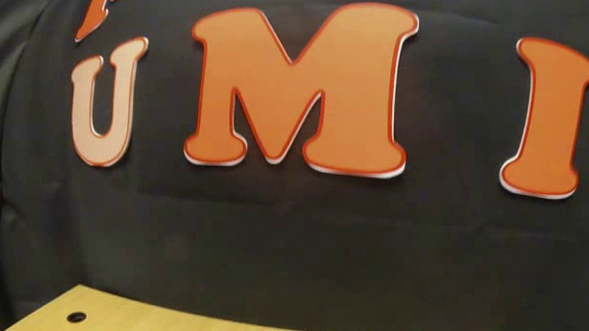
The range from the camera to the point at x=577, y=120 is 0.345 m.
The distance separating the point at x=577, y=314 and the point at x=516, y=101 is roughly 0.512 m.
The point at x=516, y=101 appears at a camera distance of 0.377 m.
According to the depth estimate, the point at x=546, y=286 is 0.393 m from the camera.
